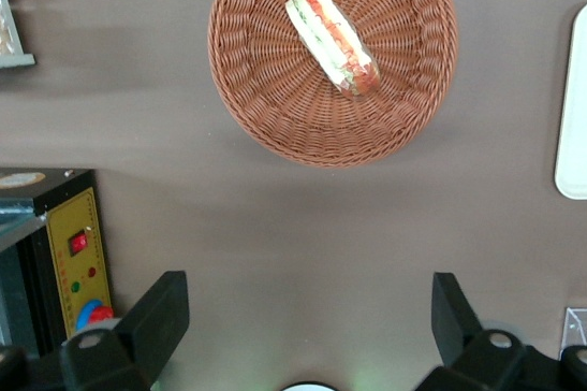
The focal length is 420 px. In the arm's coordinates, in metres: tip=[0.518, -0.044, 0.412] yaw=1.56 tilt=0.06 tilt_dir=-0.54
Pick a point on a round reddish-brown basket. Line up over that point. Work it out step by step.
Round reddish-brown basket: at (257, 107)
Where the gripper would land: (342, 118)
Gap right in the image ≈ -0.109 m
Gap up in the image ≈ 0.018 m
Image right, in the arm's axes = (cos(yaw), sin(yaw)) = (cos(1.56), sin(1.56)) = (0.011, 1.000)
Image up, in the arm's axes = (-sin(yaw), cos(yaw)) = (-1.000, 0.011)
Move = gap right * image right + gap up * image up = -0.109 * (0.011, 1.000) + 0.018 * (-1.000, 0.011) = (-0.019, -0.109) m
Target = tip + move = (0.518, -0.044) + (-0.019, -0.109) = (0.499, -0.153) m
Distance to move = sqrt((-0.019)^2 + (-0.109)^2) = 0.111 m
Lined up already (within 0.02 m)? 0.111 >= 0.02, so no
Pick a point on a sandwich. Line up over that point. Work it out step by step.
Sandwich: at (333, 40)
Where the gripper would land: (342, 118)
Gap right in the image ≈ -0.006 m
Gap up in the image ≈ 0.100 m
Image right, in the arm's axes = (cos(yaw), sin(yaw)) = (cos(1.56), sin(1.56)) = (0.011, 1.000)
Image up, in the arm's axes = (-sin(yaw), cos(yaw)) = (-1.000, 0.011)
Move = gap right * image right + gap up * image up = -0.006 * (0.011, 1.000) + 0.100 * (-1.000, 0.011) = (-0.100, -0.005) m
Target = tip + move = (0.518, -0.044) + (-0.100, -0.005) = (0.418, -0.049) m
Distance to move = sqrt((-0.100)^2 + (-0.005)^2) = 0.100 m
Lined up already (within 0.02 m)? 0.100 >= 0.02, so no
